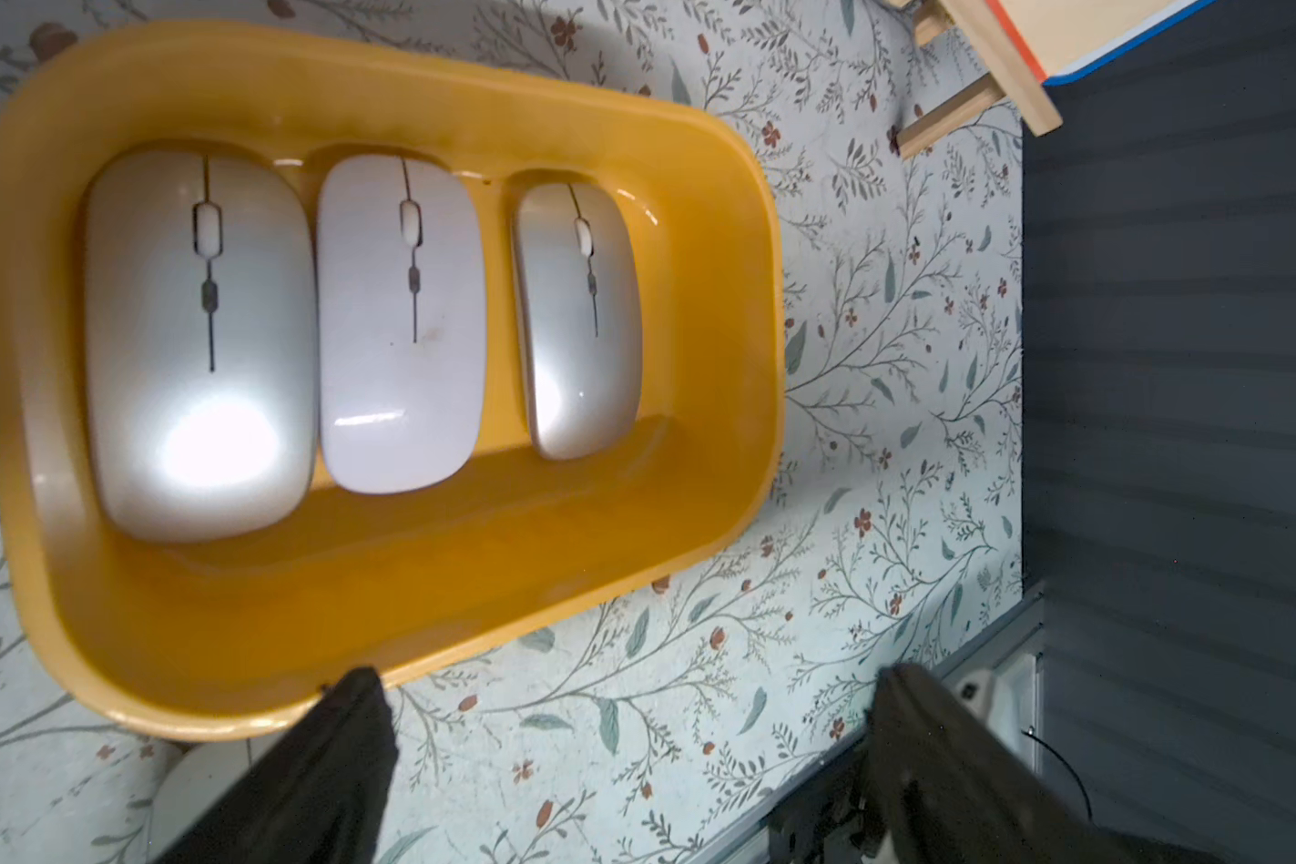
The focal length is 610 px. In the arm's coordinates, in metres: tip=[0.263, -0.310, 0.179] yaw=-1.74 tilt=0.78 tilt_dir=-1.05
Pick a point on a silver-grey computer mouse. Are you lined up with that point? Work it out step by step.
Silver-grey computer mouse: at (569, 229)
Spot straight below the gripper: (359, 497)
Gap right in the picture ≈ 0.074 m
Gap up in the picture ≈ 0.094 m
Picture right, in the arm's axes = (cos(yaw), sin(yaw)) = (cos(-1.74), sin(-1.74)) = (-0.168, -0.986)
Picture up, in the arm's axes = (-sin(yaw), cos(yaw)) = (0.986, -0.168)
Move = gap right × picture right + gap up × picture up = 0.074 × (-0.168, -0.986) + 0.094 × (0.986, -0.168) = (0.080, -0.089) m
Target = tip + move = (0.263, -0.310) + (0.080, -0.089) = (0.343, -0.399) m
Length of the move = √(0.080² + (-0.089)²) = 0.120 m
Lined up (within 0.02 m)? 0.120 ≥ 0.02, so no
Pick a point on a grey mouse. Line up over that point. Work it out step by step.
Grey mouse: at (198, 238)
Spot straight below the gripper: (359, 497)
Gap right in the picture ≈ -0.048 m
Gap up in the picture ≈ 0.079 m
Picture right, in the arm's axes = (cos(yaw), sin(yaw)) = (cos(-1.74), sin(-1.74)) = (-0.168, -0.986)
Picture up, in the arm's axes = (-sin(yaw), cos(yaw)) = (0.986, -0.168)
Move = gap right × picture right + gap up × picture up = -0.048 × (-0.168, -0.986) + 0.079 × (0.986, -0.168) = (0.086, 0.034) m
Target = tip + move = (0.263, -0.310) + (0.086, 0.034) = (0.349, -0.276) m
Length of the move = √(0.086² + 0.034²) = 0.092 m
Lined up before the move (within 0.02 m)? 0.092 ≥ 0.02, so no
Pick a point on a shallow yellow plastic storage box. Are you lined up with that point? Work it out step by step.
Shallow yellow plastic storage box: at (198, 639)
Spot straight below the gripper: (359, 497)
Gap right in the picture ≈ -0.050 m
Gap up in the picture ≈ -0.021 m
Picture right, in the arm's axes = (cos(yaw), sin(yaw)) = (cos(-1.74), sin(-1.74)) = (-0.168, -0.986)
Picture up, in the arm's axes = (-sin(yaw), cos(yaw)) = (0.986, -0.168)
Move = gap right × picture right + gap up × picture up = -0.050 × (-0.168, -0.986) + (-0.021) × (0.986, -0.168) = (-0.012, 0.053) m
Target = tip + move = (0.263, -0.310) + (-0.012, 0.053) = (0.251, -0.257) m
Length of the move = √((-0.012)² + 0.053²) = 0.054 m
Lined up (within 0.02 m)? 0.054 ≥ 0.02, so no
